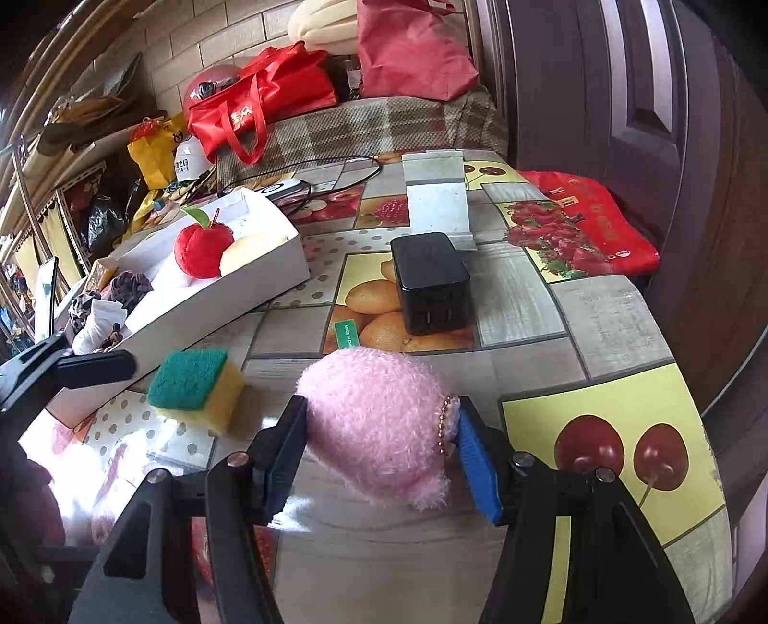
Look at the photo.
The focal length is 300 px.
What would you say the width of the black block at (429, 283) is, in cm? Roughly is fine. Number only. 4
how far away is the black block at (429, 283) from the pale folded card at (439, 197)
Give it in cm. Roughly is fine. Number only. 13
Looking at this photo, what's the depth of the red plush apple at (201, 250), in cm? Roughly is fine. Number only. 23
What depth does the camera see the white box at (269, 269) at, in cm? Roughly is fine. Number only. 21
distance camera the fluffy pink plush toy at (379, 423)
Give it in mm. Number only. 102
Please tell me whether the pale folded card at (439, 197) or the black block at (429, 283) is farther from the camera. pale folded card
